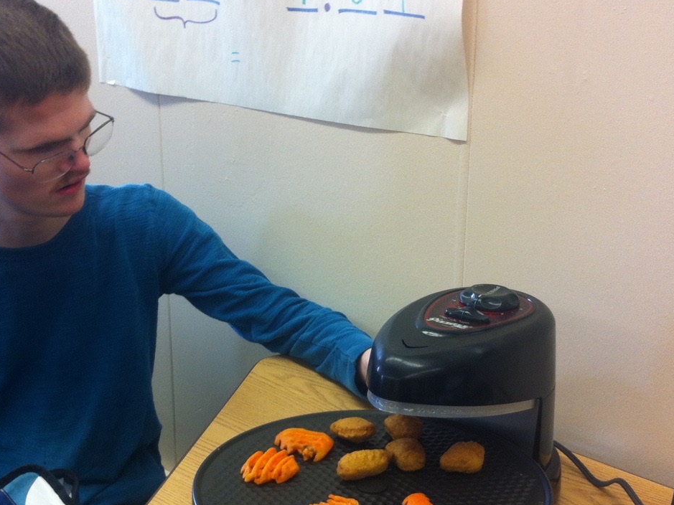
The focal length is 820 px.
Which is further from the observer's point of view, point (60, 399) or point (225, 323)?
point (225, 323)

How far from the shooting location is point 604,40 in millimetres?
803

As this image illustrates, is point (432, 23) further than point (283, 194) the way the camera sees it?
No

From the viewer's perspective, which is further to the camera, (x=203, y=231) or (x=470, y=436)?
(x=203, y=231)

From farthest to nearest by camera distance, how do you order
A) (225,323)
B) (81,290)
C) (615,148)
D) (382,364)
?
(225,323)
(81,290)
(615,148)
(382,364)

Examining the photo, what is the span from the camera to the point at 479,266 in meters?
0.95

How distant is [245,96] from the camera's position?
1102 millimetres

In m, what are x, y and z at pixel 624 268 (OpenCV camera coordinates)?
(0.30, 0.02, 0.85)

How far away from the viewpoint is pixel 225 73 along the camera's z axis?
1.11 m

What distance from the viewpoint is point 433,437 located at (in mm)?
798

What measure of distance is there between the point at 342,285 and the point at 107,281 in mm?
308

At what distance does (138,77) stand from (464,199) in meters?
0.54

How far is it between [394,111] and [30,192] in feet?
1.39

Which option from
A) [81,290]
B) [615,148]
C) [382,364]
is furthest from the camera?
[81,290]

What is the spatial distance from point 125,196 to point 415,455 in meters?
0.55

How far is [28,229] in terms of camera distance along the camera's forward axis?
1017 millimetres

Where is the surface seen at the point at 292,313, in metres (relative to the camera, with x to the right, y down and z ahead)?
(-0.06, 0.08, 1.04)

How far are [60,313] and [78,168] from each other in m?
0.21

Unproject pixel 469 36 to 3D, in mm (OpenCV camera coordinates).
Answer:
(142, -229, 890)

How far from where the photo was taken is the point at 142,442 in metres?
1.13

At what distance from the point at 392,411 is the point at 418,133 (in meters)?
0.38

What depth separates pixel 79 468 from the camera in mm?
1050

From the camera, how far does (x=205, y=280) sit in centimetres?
108
